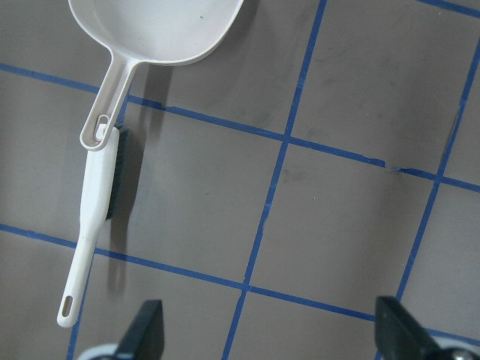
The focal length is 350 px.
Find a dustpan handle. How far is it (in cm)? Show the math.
Position in the image: (114, 88)
Edges: (90, 150), (125, 57)
Size in the image = √((125 − 90)² + (150 − 57)²) = 99 px
Real size ≈ 12.6 cm
Distance from the camera = focal length × real size / size in the image = 350 × 12.6 / 99 = 44.5 cm
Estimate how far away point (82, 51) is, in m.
0.50
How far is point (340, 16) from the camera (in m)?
0.49
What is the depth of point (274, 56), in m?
0.50
